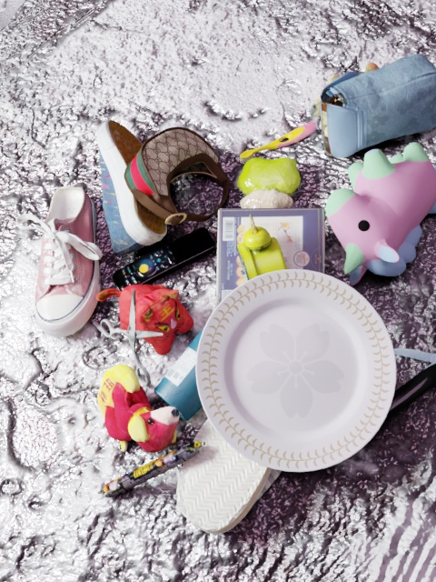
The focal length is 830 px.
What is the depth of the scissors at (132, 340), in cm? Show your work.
Opposite edges: (98, 295), (149, 373)
Physical size across the line of sight ≈ 12.3 cm
Apparent size = sqrt((149 - 98)^2 + (373 - 295)^2) = 93 px
Distance = focal length * physical size / apparent size = 830 * 12.3 / 93 = 109.8 cm
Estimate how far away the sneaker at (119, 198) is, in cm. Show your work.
Opposite edges: (111, 120), (140, 248)
Physical size across the line of sight ≈ 19.3 cm
Apparent size = sqrt((140 - 111)^2 + (248 - 120)^2) = 131 px
Distance = focal length * physical size / apparent size = 830 * 19.3 / 131 = 122.3 cm
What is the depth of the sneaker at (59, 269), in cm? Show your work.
Opposite edges: (59, 188), (74, 333)
Physical size across the line of sight ≈ 20.5 cm
Apparent size = sqrt((74 - 59)^2 + (333 - 188)^2) = 146 px
Distance = focal length * physical size / apparent size = 830 * 20.5 / 146 = 116.5 cm
